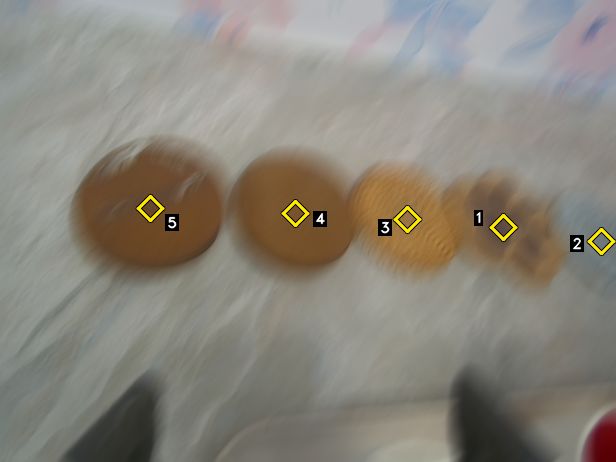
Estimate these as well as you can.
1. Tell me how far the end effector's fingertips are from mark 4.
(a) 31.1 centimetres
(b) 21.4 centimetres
b
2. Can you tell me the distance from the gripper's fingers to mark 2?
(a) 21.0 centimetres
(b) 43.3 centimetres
b
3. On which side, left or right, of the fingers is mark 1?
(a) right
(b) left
a
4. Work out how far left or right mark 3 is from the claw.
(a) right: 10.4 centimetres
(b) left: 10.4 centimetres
a
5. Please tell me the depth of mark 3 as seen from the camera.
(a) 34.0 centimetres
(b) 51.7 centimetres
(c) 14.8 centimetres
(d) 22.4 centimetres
a
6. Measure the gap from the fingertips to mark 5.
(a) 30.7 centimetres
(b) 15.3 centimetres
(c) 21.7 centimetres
c
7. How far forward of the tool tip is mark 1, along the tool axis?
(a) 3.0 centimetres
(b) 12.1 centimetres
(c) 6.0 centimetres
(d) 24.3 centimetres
d
